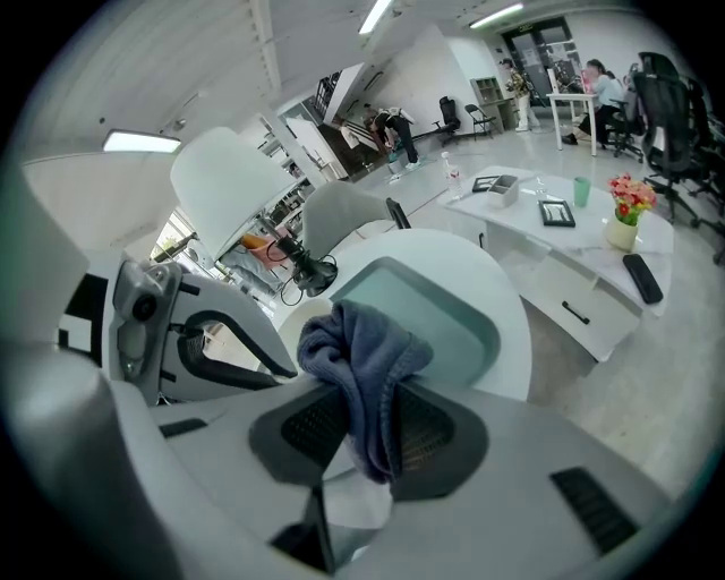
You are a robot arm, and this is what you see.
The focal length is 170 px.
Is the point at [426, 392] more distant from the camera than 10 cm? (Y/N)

N

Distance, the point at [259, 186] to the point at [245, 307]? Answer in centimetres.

Somewhere around 20 cm.

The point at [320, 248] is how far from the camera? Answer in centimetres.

Approximately 80 cm.

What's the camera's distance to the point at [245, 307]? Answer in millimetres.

About 109 mm from the camera.

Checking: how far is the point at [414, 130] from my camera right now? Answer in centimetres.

312 cm, roughly.

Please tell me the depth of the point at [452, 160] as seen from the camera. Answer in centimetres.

Roughly 232 cm from the viewpoint.

